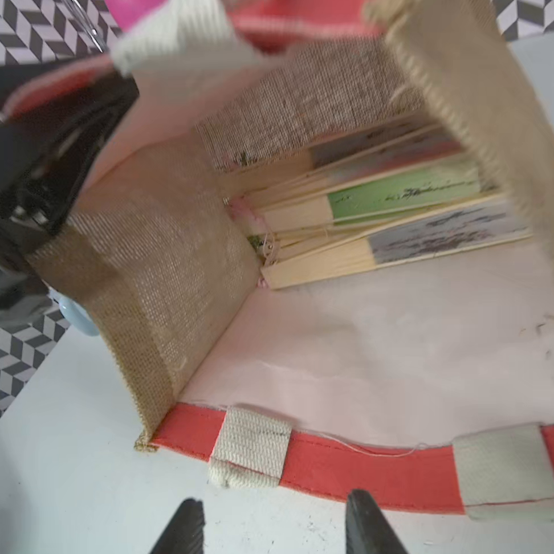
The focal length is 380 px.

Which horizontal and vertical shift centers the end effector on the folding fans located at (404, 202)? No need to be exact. Move the gripper 4 in right and 1 in up.
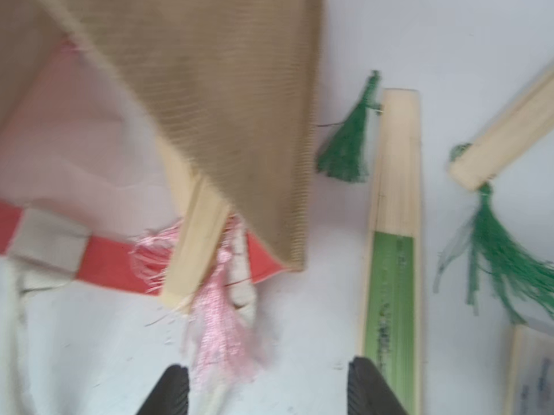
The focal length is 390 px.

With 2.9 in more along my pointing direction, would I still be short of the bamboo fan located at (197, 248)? yes
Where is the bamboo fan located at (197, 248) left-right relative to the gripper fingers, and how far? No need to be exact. Should be 1 in left.
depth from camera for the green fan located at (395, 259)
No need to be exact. About 10 in.
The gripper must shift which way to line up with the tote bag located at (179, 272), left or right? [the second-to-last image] left
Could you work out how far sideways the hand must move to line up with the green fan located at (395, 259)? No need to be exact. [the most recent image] Around 4 in right.
